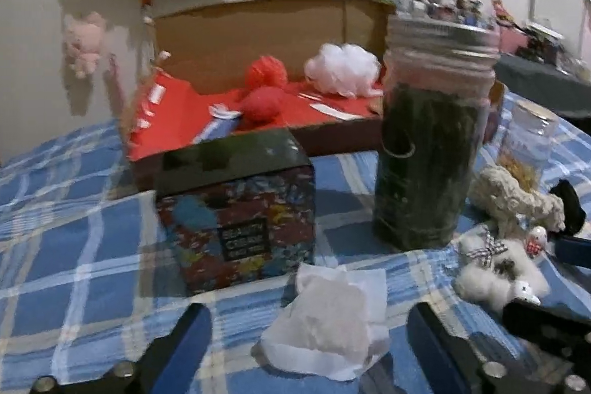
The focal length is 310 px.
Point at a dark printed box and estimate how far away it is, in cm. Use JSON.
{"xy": [233, 199], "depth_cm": 12.5}
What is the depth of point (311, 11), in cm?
38.4
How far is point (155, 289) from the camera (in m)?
0.15
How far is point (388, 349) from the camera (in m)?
0.13
